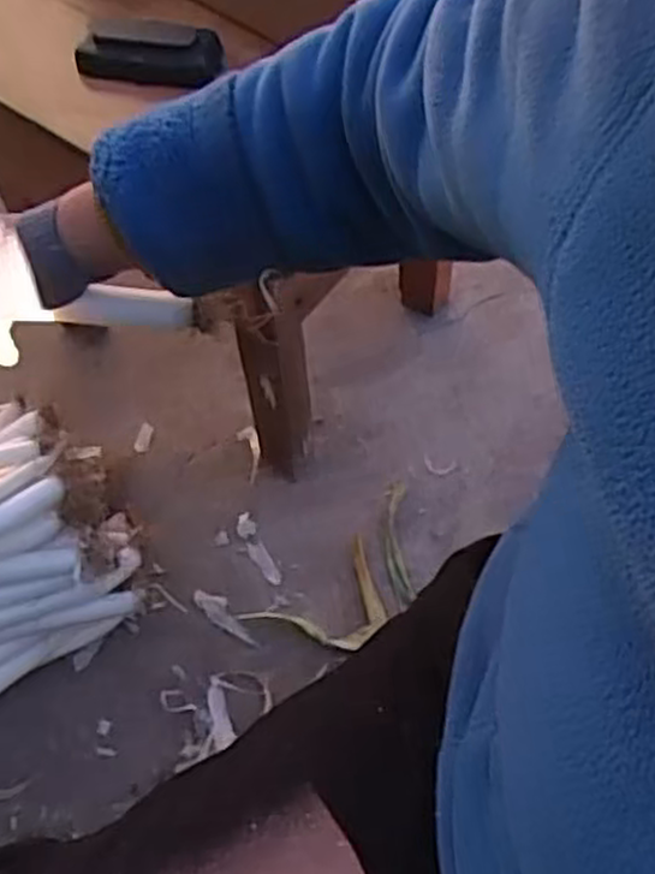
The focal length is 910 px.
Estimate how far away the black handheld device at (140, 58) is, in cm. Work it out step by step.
Endpoints: (74, 51), (226, 61)
Actual size ≈ 11.6 cm
Apparent size = √((226 - 74)² + (61 - 51)²) = 152 px
Distance = focal length · actual size / apparent size = 910 · 11.6 / 152 = 69.4 cm
